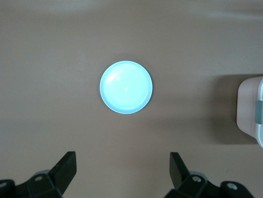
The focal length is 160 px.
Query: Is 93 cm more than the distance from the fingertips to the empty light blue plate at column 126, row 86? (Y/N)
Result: Y
